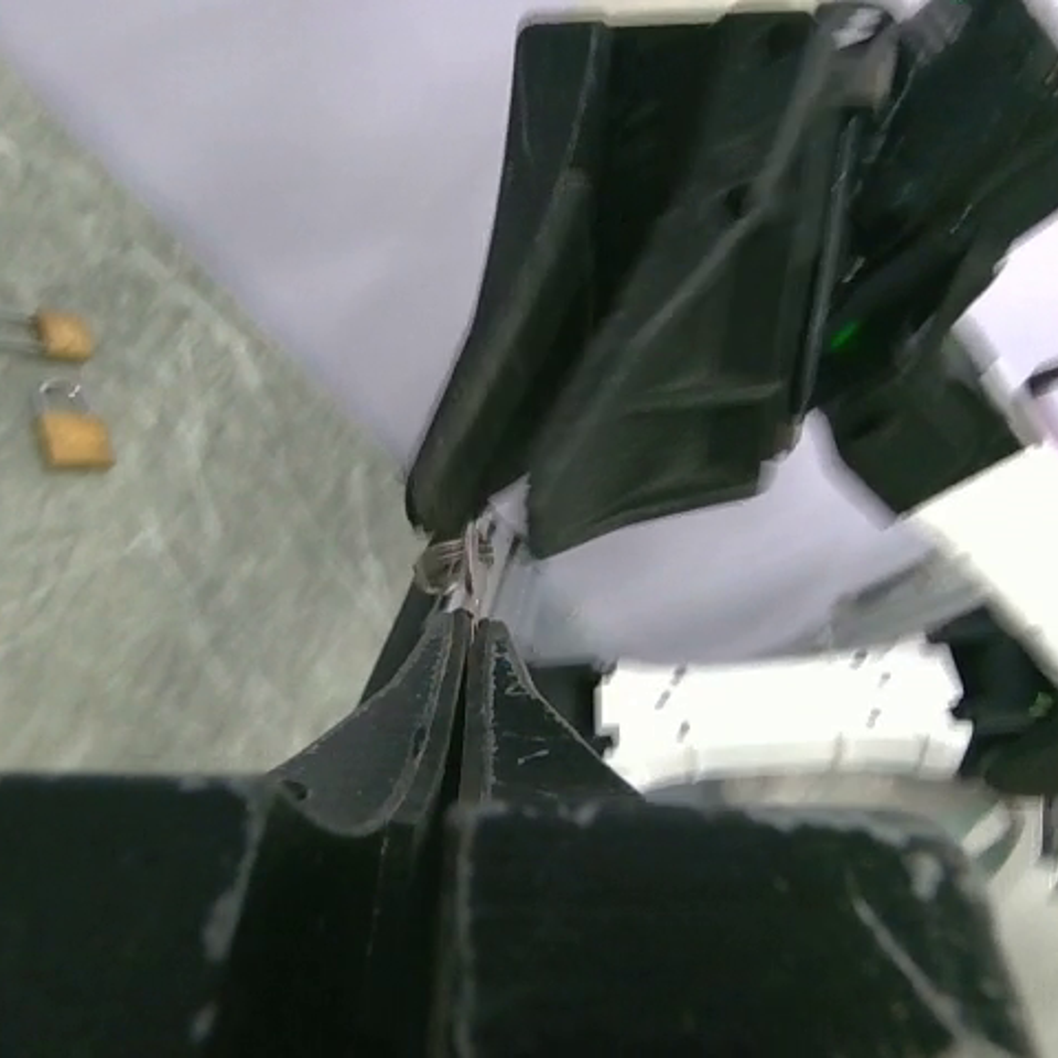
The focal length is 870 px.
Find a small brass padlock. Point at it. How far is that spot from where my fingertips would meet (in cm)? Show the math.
Where the fingertips would meet: at (476, 637), depth ≈ 14.9 cm
Small brass padlock: at (76, 441), depth ≈ 48.6 cm
Ahead = object depth - fingertip depth = 48.6 - 14.9 = 33.7 cm
Right of the fingertips ≈ -24.0 cm
Down from the fingertips ≈ -7.0 cm
Total distance = √(ahead² + right² + down²) = √(33.7² + (-24.0)² + (-7.0)²) = 42.0 cm
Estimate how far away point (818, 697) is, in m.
0.460
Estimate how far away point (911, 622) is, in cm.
73.8
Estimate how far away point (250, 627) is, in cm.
53.4
